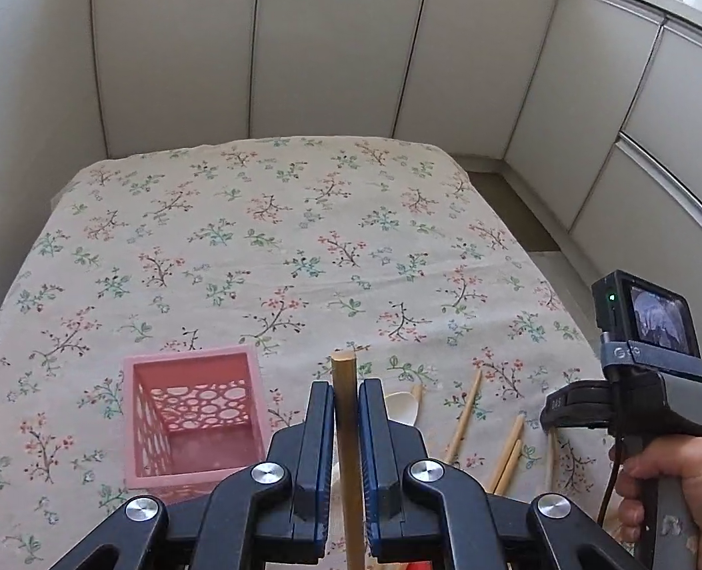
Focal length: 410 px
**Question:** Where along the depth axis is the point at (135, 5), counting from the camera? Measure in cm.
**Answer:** It's roughly 68.1 cm from the lens.

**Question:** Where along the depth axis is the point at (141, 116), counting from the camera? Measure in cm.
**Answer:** It's roughly 89.2 cm from the lens.

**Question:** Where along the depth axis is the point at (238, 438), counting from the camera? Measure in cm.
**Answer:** It's roughly 28.1 cm from the lens.

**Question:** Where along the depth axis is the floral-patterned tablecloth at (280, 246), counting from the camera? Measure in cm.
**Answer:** It's roughly 44.4 cm from the lens.

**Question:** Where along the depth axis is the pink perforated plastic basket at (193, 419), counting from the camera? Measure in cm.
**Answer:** It's roughly 26.5 cm from the lens.

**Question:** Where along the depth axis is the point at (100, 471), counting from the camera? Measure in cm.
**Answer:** It's roughly 23.9 cm from the lens.

